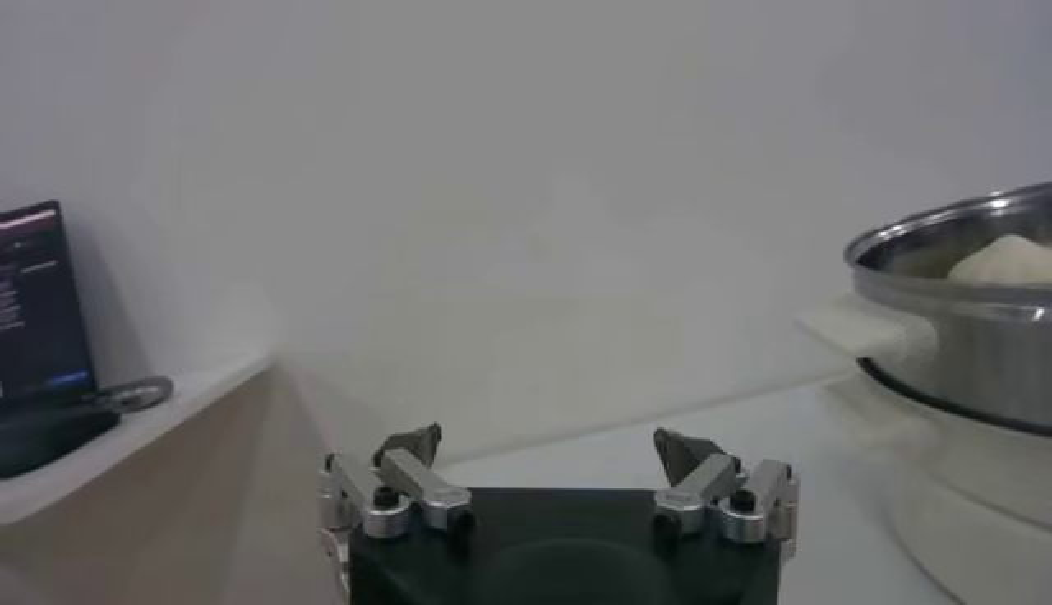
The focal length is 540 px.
Before I go further, how long is the white handle near (867,331)?
a: 8.3 centimetres
b: 4.1 centimetres
-> a
Please report the distance between the lens and the white handle near (867,331).
a: 31.1 centimetres
b: 18.0 centimetres
c: 53.9 centimetres
-> a
